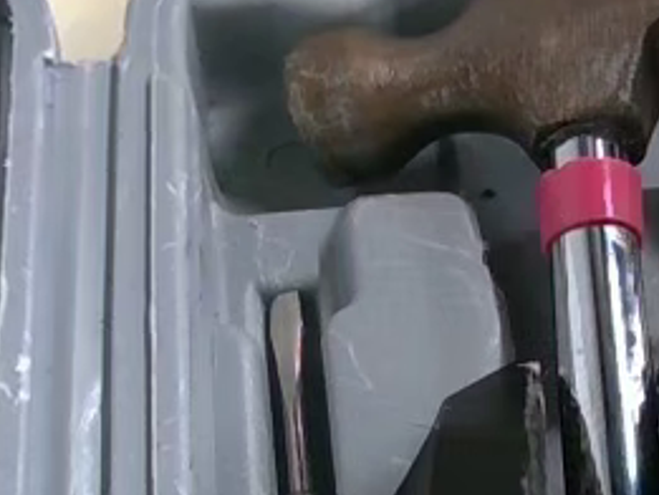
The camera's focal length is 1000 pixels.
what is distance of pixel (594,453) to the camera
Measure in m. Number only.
0.091
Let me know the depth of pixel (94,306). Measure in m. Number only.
0.110
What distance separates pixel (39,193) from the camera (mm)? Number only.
118
